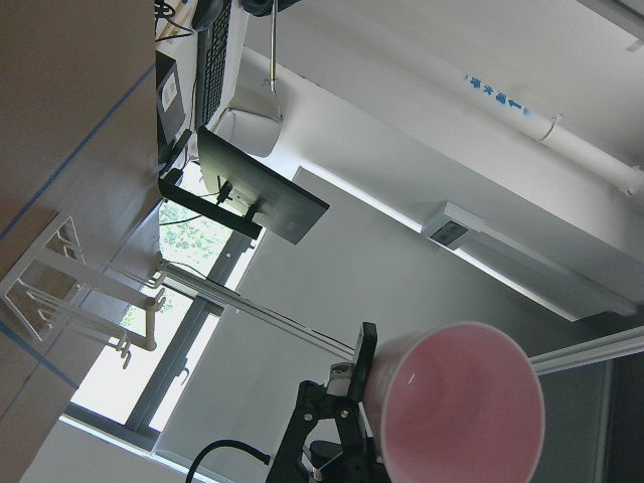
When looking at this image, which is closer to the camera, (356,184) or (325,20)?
(325,20)

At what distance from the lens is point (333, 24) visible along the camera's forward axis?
2388 mm

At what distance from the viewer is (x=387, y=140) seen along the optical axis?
2.41m

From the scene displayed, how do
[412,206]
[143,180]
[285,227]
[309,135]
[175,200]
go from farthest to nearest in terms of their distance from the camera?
[412,206] → [309,135] → [285,227] → [175,200] → [143,180]

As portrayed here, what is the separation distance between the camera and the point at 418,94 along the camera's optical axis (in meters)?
2.40

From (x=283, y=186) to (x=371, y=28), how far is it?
5.484 ft

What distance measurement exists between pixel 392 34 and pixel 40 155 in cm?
215.7

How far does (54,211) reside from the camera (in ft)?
2.04

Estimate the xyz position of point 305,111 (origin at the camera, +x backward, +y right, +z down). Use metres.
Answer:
(-2.464, -0.090, -0.700)

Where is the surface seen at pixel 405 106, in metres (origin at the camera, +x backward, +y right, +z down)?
(-2.358, 0.416, -0.696)

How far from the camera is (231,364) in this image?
2.45 m

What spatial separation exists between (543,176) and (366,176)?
37.16 inches

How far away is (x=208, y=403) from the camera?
7.808ft

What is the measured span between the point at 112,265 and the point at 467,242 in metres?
2.29

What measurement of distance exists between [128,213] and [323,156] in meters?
1.92

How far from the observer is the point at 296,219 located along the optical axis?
116.1 centimetres

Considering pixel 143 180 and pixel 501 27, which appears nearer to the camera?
pixel 143 180

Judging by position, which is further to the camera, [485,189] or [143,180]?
[485,189]

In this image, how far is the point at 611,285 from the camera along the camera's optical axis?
2.70 meters

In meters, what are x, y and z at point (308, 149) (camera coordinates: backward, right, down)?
(-2.732, -0.082, -0.553)

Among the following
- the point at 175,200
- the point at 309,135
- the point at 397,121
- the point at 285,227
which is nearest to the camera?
the point at 175,200

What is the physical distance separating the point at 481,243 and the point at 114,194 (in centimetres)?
239.8

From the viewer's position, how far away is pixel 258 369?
97.41 inches
